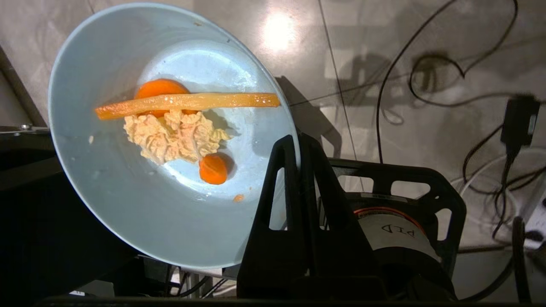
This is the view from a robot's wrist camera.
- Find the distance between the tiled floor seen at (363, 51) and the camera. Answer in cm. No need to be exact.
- 70 cm or so.
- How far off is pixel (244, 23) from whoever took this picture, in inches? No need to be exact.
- I'd estimate 29 in.
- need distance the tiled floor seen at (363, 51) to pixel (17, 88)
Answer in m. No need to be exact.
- The distance is about 1.17 m.
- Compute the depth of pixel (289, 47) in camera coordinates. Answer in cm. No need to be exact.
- Maybe 73 cm.
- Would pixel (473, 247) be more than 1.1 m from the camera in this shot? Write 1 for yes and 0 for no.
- 0
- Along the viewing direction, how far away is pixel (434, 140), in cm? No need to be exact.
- 74 cm, roughly.
